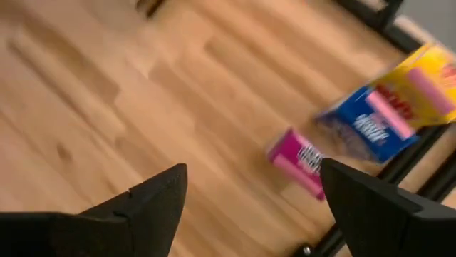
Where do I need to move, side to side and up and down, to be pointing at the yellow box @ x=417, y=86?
right 17.0 centimetres, up 1.5 centimetres

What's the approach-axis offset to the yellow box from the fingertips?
12.9 centimetres

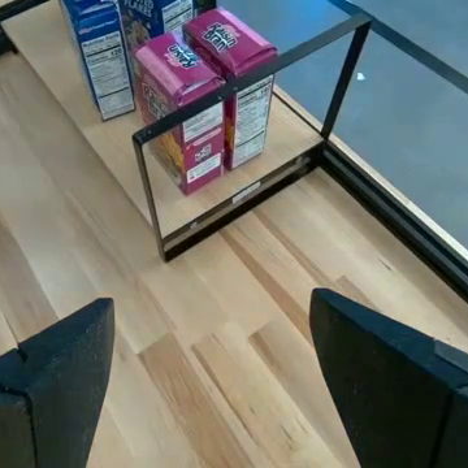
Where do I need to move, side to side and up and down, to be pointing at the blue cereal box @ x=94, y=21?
left 7.9 centimetres, up 10.0 centimetres

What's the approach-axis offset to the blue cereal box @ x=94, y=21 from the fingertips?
30.6 centimetres

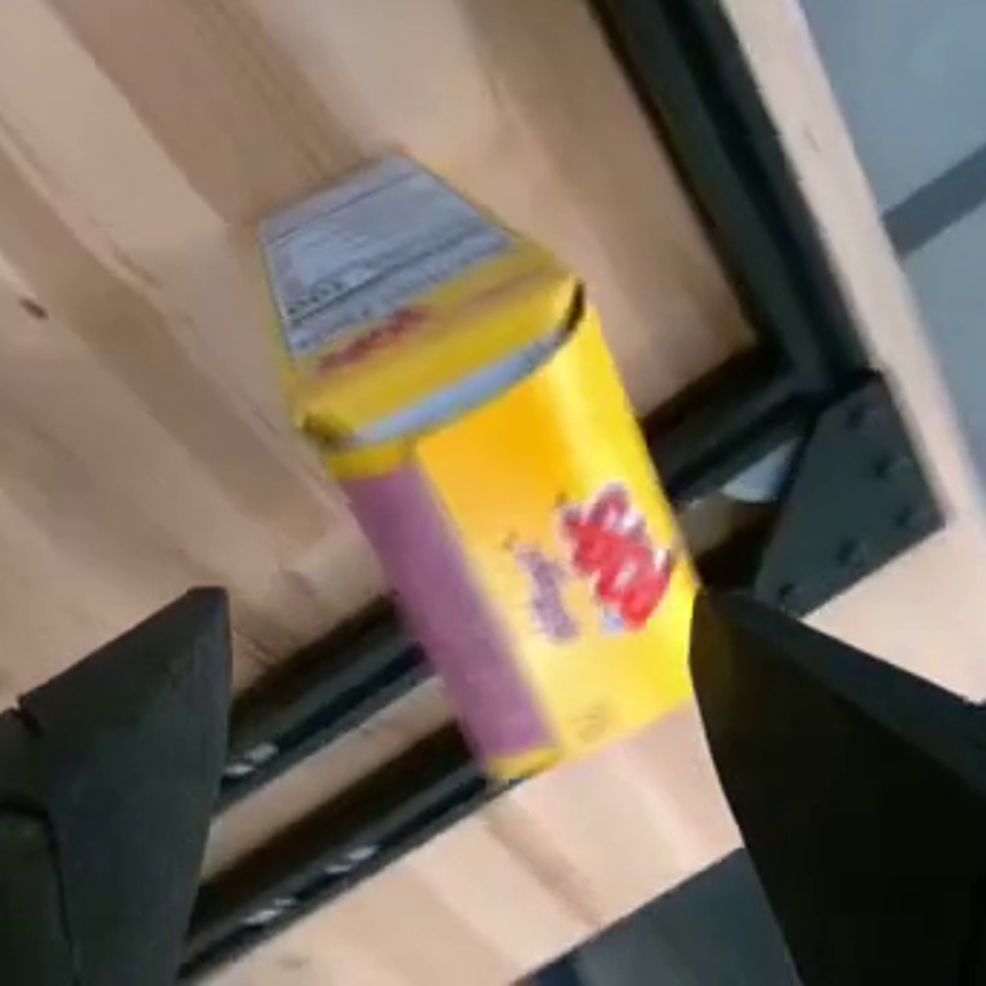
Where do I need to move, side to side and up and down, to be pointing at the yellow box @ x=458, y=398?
left 0.2 centimetres, up 2.5 centimetres

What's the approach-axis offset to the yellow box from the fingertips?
1.1 centimetres

